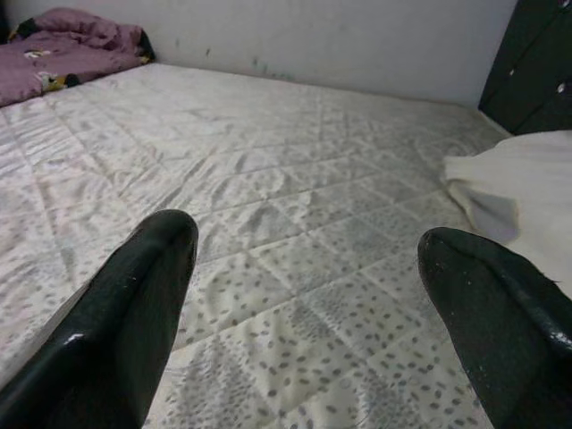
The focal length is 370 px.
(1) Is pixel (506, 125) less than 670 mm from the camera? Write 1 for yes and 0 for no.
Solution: 0
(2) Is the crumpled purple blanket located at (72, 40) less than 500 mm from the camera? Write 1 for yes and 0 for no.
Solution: 0
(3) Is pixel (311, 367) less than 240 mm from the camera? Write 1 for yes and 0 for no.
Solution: 0
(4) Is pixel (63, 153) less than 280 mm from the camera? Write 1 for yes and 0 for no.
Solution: 0
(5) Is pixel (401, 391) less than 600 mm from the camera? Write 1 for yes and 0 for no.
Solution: 1
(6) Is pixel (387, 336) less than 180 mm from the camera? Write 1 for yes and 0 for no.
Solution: 0
